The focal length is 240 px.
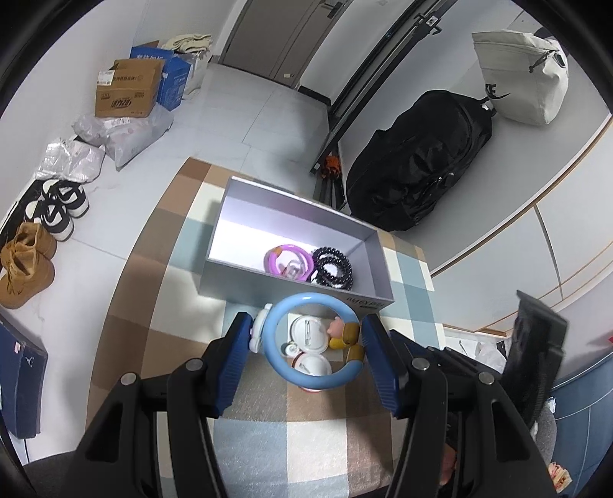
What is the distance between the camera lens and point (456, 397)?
0.195 feet

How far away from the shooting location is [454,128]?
367mm

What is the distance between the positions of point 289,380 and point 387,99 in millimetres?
1267

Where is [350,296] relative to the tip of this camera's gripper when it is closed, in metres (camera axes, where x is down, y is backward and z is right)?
(-0.004, -0.076, 0.040)

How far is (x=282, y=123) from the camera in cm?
135.8

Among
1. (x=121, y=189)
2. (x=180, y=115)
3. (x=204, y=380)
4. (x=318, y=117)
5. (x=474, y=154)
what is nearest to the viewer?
(x=204, y=380)

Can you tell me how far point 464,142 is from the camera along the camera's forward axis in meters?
0.36

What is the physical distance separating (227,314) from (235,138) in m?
1.11

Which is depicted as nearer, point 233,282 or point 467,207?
point 233,282

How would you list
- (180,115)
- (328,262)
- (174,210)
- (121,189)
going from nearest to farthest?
(174,210) < (328,262) < (121,189) < (180,115)

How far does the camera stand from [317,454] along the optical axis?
0.16m

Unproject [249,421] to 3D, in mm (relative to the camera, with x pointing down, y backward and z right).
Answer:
(133, -160, -47)

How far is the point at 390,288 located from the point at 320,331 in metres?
0.09

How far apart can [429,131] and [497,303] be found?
2.358ft

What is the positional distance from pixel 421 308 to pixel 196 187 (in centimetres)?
36.9

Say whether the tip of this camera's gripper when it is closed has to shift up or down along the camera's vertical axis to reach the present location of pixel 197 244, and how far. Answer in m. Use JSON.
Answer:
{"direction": "up", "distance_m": 0.052}

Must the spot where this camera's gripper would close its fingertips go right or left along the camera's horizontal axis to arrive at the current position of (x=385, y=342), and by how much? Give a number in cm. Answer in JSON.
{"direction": "right", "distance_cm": 3.3}

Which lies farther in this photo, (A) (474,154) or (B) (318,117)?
(B) (318,117)

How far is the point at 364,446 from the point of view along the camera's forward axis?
18.5 cm

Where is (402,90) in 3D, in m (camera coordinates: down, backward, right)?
(-0.793, -0.818, 0.451)

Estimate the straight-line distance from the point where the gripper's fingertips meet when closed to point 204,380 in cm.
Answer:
7.1

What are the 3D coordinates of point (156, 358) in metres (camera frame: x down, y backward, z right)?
(0.078, -0.151, -0.120)

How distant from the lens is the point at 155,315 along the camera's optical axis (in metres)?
0.17

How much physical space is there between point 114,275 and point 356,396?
2.171 feet

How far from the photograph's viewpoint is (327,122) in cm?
172.7

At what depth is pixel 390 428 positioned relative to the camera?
0.21 metres

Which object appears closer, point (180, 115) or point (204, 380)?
point (204, 380)
